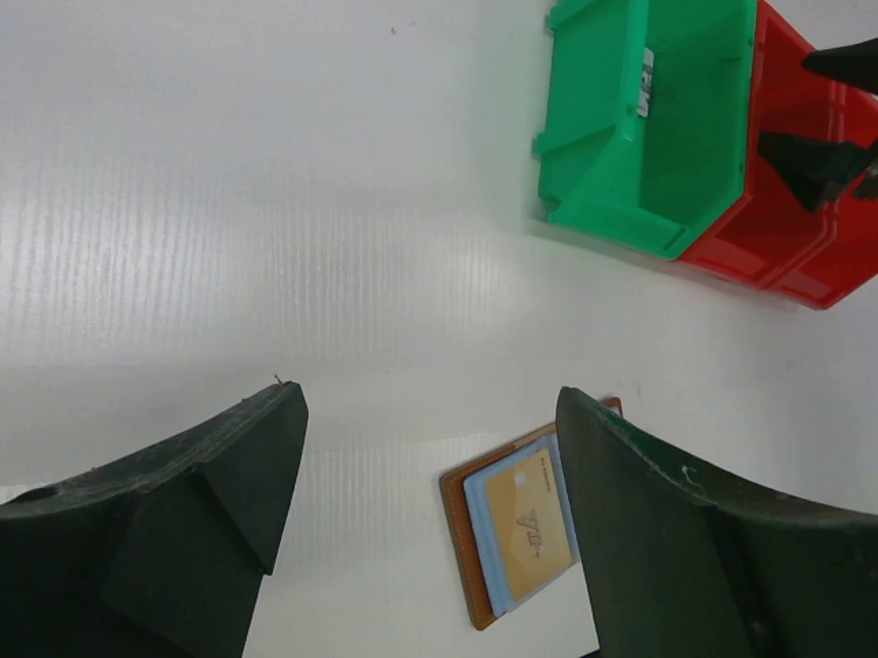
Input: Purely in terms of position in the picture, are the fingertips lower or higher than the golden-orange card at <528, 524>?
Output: Higher.
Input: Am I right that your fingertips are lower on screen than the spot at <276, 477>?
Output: Nope.
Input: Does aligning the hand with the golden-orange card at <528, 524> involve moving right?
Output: Yep.
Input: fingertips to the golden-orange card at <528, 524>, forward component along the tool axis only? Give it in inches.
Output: 1.7
